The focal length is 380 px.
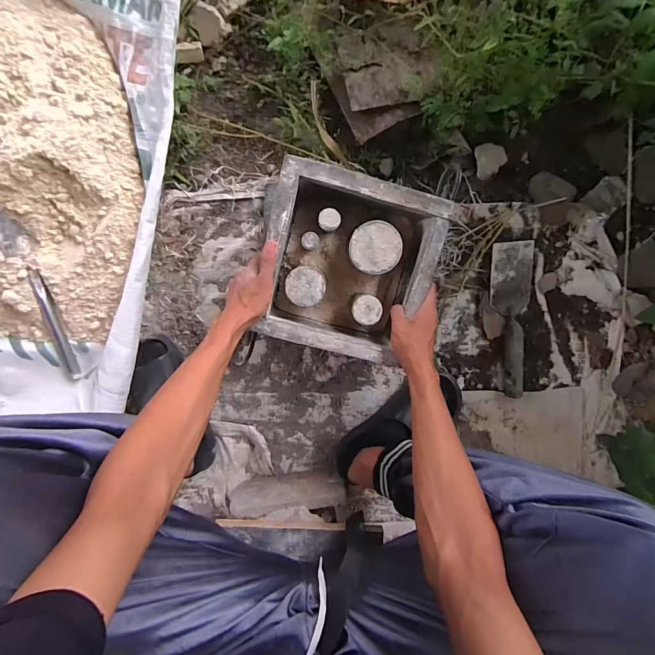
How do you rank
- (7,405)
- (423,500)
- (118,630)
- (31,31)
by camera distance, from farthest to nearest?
(7,405) > (31,31) > (423,500) > (118,630)

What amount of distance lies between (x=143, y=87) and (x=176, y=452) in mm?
551

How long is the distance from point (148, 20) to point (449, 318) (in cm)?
67.5

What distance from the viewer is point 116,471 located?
313mm

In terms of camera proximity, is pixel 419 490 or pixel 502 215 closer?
pixel 419 490

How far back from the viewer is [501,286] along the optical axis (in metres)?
0.647

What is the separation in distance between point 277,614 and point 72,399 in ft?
1.753

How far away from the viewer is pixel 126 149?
2.008 feet

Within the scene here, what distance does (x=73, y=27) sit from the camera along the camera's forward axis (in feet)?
1.908

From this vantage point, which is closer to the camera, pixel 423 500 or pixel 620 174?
pixel 423 500

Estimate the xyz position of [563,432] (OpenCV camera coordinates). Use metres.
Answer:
(0.434, 0.193, 0.688)

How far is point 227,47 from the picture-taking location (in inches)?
24.58

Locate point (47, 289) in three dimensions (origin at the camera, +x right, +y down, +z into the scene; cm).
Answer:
(-47.2, -6.4, 63.3)

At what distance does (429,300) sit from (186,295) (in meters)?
0.417

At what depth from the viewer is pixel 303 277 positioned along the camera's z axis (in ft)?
1.779

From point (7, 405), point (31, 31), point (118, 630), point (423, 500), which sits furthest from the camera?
point (7, 405)

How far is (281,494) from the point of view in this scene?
64.8 cm

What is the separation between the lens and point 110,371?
60.9cm

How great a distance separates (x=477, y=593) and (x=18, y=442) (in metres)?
0.390

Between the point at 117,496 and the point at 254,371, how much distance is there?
40.1 cm

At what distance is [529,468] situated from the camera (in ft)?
1.364

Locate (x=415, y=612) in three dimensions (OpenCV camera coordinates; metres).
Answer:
(0.091, 0.294, 0.387)

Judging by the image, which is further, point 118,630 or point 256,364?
point 256,364
